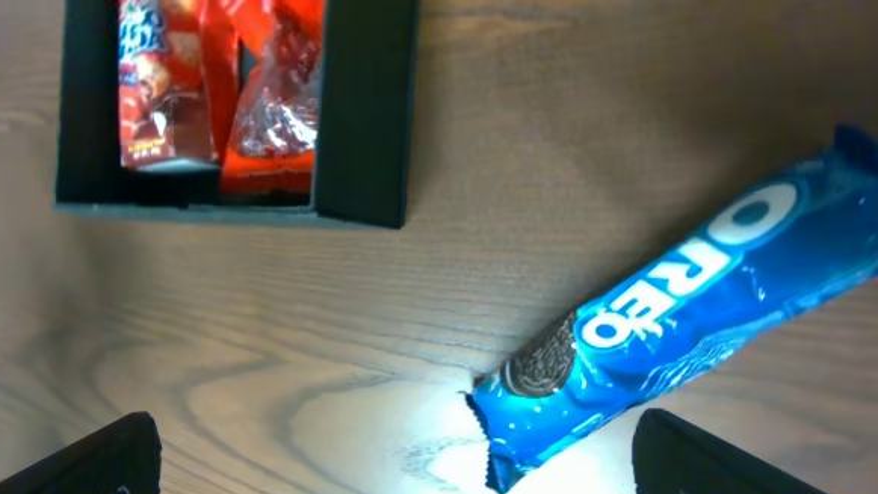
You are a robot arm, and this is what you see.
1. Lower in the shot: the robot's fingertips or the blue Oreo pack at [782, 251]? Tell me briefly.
In the shot, the robot's fingertips appear lower than the blue Oreo pack at [782, 251].
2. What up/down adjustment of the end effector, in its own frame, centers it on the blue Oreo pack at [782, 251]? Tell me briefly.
I'd say 1.1 centimeters up.
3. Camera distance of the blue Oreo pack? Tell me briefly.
It's roughly 15.9 centimeters from the lens.
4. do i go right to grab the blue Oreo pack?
yes
